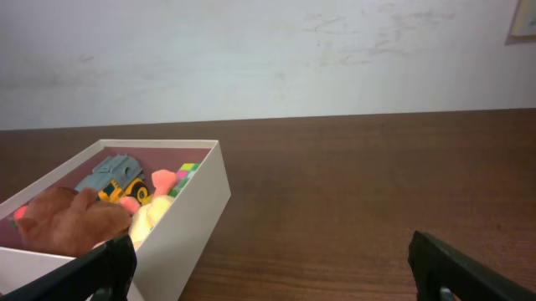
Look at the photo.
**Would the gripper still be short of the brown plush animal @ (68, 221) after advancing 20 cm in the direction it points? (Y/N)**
N

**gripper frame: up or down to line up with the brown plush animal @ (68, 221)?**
down

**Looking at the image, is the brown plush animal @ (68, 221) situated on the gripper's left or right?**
left

